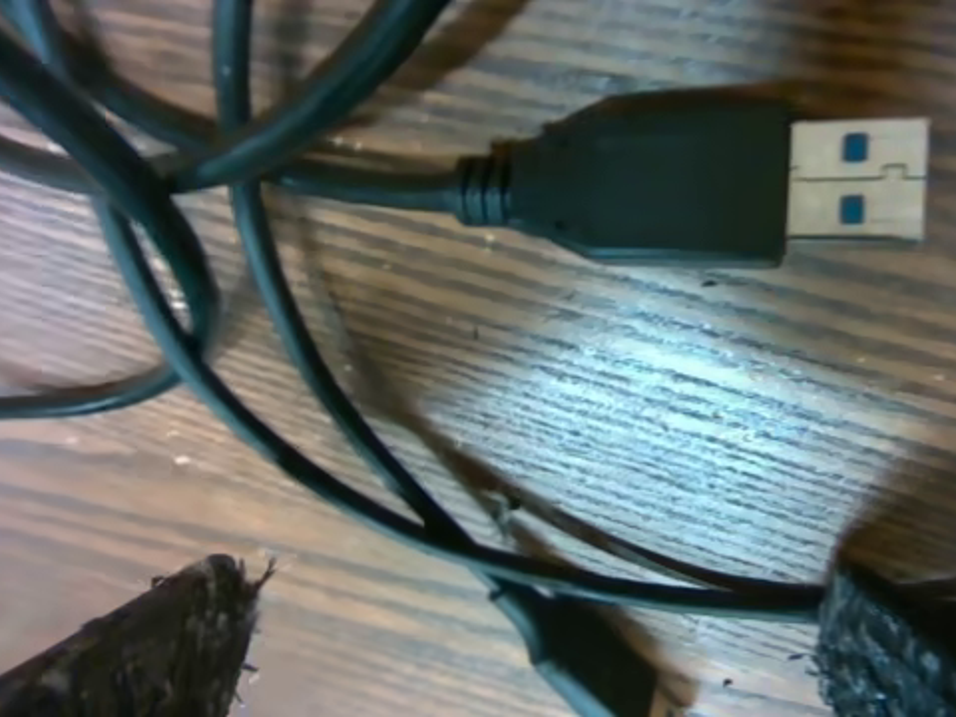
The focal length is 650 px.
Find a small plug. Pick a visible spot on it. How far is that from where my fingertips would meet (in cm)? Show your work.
Where the fingertips would meet: pixel (544, 593), depth ≈ 9.5 cm
Small plug: pixel (582, 658), depth ≈ 11.4 cm
Forward = object depth - fingertip depth = 11.4 - 9.5 = 1.9 cm
Right of the fingertips ≈ 0.7 cm
Down from the fingertips ≈ 1.9 cm
Straight-line distance = √(forward² + right² + down²) = √(1.9² + 0.7² + 1.9²) = 2.8 cm
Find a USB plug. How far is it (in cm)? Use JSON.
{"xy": [714, 180], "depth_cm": 6.4}
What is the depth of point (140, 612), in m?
0.07
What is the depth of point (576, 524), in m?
0.11
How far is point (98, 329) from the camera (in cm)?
12.0
